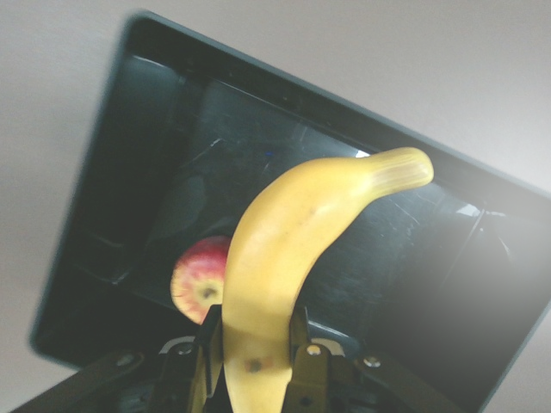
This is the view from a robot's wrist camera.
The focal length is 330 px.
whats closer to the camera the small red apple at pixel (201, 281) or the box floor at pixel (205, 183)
the small red apple
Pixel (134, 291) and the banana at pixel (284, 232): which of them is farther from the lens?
pixel (134, 291)
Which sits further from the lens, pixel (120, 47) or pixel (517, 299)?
pixel (517, 299)
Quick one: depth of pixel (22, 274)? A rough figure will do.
roughly 33 centimeters
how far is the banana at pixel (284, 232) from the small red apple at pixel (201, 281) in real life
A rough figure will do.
roughly 14 centimeters
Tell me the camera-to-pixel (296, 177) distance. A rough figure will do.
roughly 14 centimeters
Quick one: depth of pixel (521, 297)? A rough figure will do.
roughly 25 centimeters
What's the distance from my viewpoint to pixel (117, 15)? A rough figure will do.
roughly 28 centimeters
